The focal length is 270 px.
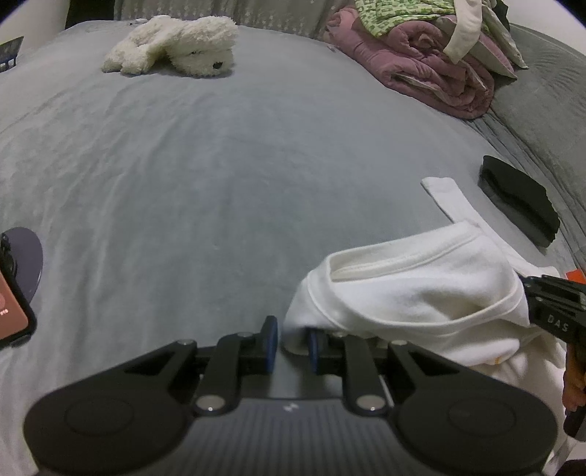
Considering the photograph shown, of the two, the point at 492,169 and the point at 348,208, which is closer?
the point at 348,208

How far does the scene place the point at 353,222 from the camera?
23.8 centimetres

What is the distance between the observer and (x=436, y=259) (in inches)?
5.09

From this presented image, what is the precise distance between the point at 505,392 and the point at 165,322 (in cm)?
15.8

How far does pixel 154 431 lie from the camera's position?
47mm

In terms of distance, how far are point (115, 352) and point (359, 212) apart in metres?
0.225

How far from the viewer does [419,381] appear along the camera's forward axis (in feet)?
0.222

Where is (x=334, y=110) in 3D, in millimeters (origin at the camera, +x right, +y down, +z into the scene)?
(71, -244, 401)

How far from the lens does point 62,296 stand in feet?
0.402

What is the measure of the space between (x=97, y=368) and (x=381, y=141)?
1.413 feet

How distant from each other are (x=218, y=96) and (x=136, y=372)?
14.60 inches

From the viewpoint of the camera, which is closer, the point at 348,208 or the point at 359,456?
the point at 359,456

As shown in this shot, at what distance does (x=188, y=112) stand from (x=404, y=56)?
2.579 ft

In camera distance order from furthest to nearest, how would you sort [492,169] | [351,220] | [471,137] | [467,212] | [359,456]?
[471,137] → [492,169] → [467,212] → [351,220] → [359,456]

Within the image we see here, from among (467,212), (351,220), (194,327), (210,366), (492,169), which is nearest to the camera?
(210,366)

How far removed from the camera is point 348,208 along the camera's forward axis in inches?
9.78

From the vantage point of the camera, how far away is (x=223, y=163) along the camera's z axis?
23.7 centimetres

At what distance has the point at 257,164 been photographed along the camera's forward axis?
25.0cm

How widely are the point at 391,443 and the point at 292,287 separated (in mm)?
137

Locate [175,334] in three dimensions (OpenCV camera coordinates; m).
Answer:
(-0.064, 0.042, 0.138)

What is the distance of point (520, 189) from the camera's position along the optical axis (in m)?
0.383

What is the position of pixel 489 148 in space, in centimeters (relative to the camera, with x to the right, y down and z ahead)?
(66.7, -37.2, 68.7)

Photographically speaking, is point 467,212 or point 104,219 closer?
point 104,219
